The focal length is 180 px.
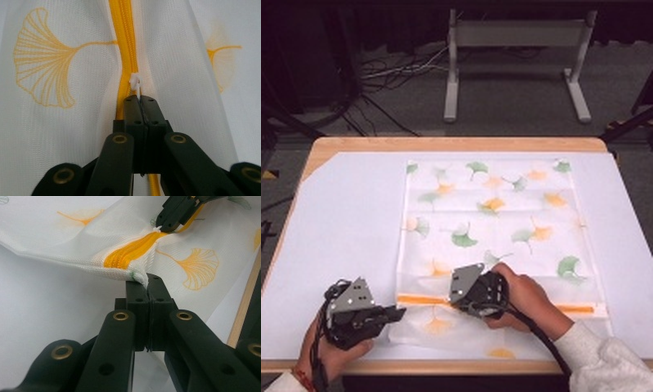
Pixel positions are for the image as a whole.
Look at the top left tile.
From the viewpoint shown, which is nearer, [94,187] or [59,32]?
[94,187]

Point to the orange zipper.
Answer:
[126, 49]

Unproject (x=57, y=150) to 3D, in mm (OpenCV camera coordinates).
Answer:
(-36, 26, 86)

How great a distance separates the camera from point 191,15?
0.405ft

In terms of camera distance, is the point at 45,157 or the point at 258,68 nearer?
the point at 45,157

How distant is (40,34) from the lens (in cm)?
11.5

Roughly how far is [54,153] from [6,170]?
2.3 centimetres

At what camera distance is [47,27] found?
11.0 cm

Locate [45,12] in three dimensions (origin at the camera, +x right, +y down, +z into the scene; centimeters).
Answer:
(-5.8, -5.8, 11.7)

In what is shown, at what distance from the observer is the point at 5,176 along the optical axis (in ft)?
0.263

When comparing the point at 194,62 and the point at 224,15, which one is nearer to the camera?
the point at 194,62

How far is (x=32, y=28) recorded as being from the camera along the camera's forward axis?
0.114 metres

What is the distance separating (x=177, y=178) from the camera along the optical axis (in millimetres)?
60

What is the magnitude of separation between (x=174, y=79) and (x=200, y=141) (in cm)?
3.8

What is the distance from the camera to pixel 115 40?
0.332 feet

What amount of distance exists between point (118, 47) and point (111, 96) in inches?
1.10

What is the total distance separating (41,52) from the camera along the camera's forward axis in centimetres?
11.3

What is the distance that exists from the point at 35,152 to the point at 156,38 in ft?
0.299
